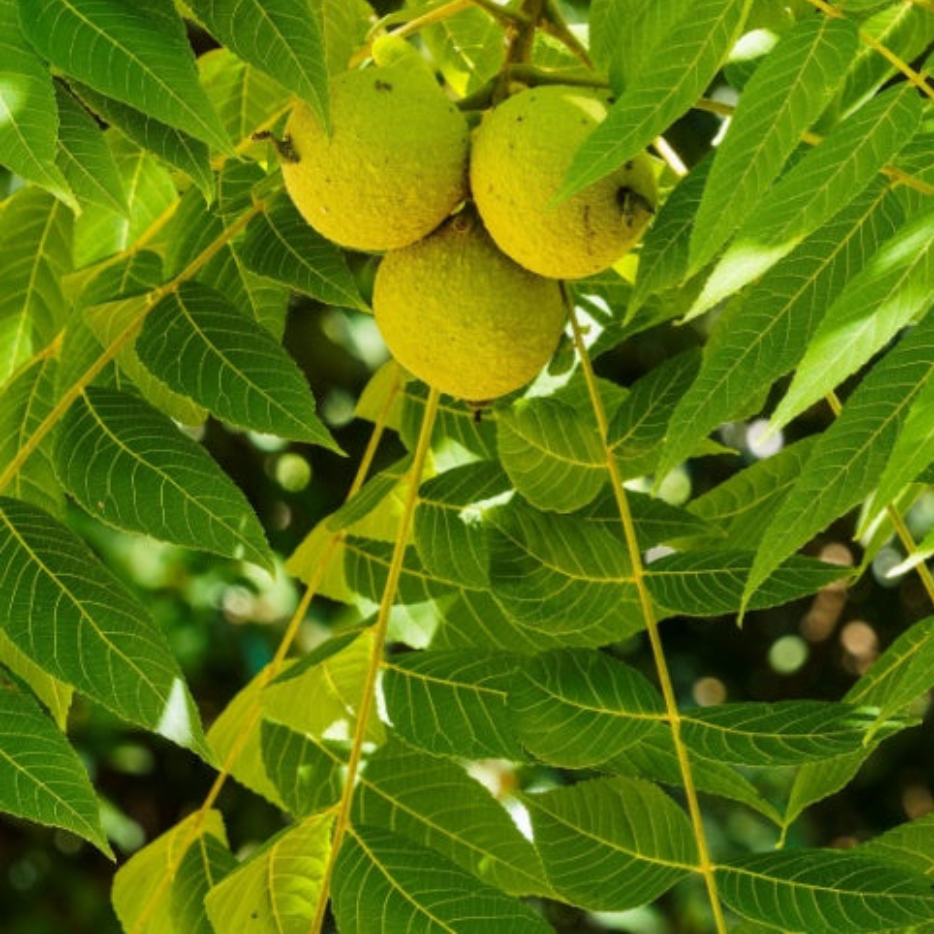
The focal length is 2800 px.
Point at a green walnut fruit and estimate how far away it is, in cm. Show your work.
Pixel: (378, 157)
Opposite edges: (320, 231), (435, 80)
Span in pixels = √((435 − 320)² + (231 − 80)²) = 190 px
Physical span ≈ 5.4 cm
Distance = focal length × physical span / span in pixels = 2800 × 5.4 / 190 = 79.6 cm
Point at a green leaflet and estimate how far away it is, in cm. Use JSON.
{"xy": [872, 419], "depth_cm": 69.8}
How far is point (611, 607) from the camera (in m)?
0.79
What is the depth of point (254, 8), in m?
0.74
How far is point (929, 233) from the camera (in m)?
0.68
